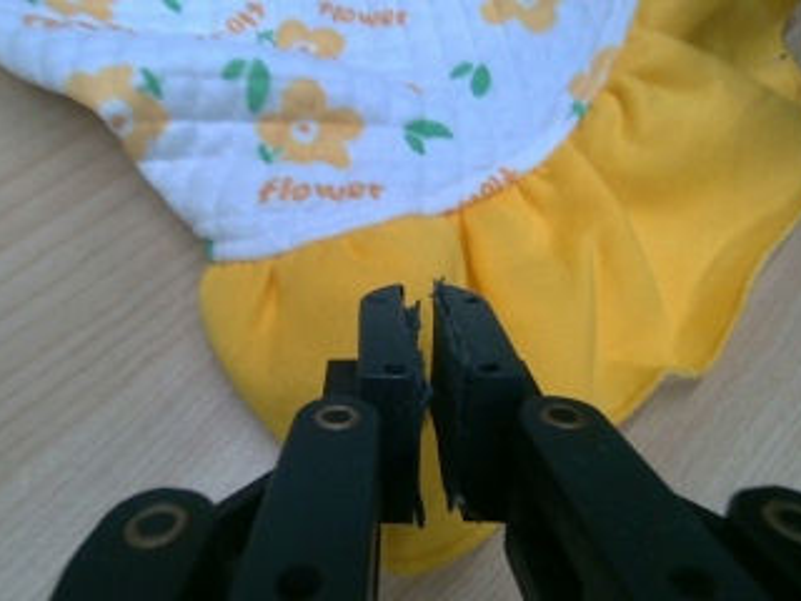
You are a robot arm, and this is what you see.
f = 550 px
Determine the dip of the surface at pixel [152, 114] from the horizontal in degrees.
34 degrees
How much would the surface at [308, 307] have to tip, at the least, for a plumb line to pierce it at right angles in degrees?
13 degrees
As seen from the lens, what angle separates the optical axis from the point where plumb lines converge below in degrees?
27 degrees
